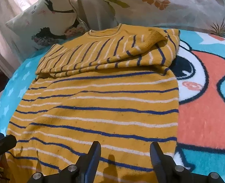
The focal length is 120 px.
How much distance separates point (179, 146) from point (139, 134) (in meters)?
0.060

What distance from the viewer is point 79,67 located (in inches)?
10.64

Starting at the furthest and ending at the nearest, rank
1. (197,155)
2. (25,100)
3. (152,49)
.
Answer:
(25,100)
(152,49)
(197,155)

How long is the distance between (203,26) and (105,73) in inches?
13.93

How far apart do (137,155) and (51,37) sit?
54.5 centimetres

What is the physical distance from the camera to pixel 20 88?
39.4 cm

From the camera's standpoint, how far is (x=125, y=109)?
0.188 m

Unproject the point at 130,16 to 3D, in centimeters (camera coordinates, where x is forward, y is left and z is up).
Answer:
(37.3, -5.3, 26.2)

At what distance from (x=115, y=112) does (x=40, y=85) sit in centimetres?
26.3

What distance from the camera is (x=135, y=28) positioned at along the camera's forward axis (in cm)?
35.6

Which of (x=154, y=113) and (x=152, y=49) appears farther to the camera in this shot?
(x=152, y=49)

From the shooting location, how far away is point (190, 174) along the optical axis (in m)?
0.054

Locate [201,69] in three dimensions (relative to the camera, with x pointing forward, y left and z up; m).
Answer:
(0.210, -0.182, 0.055)

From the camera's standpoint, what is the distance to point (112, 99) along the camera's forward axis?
0.206 m

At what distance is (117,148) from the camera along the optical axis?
0.498 ft

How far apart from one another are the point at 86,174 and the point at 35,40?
61.6 centimetres

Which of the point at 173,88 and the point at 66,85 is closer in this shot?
the point at 173,88

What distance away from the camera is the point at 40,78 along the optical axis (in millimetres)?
341

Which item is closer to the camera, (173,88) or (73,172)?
(73,172)

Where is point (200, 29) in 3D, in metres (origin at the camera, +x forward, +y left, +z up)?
(0.297, -0.275, 0.220)

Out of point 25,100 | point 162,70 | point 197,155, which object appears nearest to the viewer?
point 197,155

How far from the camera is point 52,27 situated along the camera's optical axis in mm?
408

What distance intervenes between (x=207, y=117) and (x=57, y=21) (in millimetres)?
533
